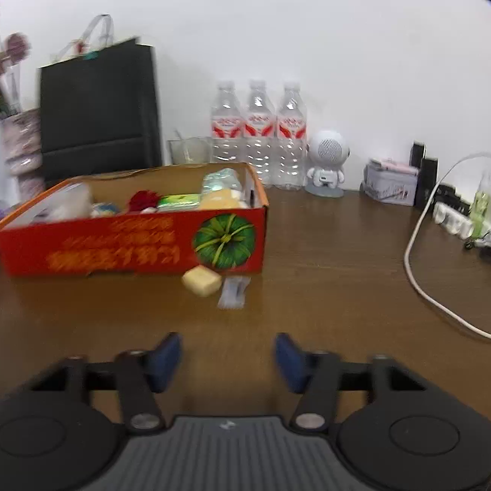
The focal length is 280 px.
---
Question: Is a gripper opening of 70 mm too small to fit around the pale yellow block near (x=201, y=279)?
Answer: no

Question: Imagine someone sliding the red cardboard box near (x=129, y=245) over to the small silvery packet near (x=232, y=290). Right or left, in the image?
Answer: right

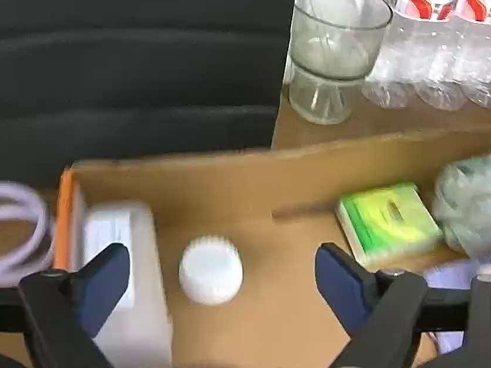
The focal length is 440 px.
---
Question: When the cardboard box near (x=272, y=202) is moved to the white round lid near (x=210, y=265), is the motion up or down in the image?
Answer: down

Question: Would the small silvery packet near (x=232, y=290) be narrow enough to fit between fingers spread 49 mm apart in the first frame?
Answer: yes

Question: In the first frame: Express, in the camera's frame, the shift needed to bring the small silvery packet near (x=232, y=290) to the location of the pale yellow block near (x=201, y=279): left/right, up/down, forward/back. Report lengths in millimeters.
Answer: 28 mm left, 10 mm up, 3 mm back

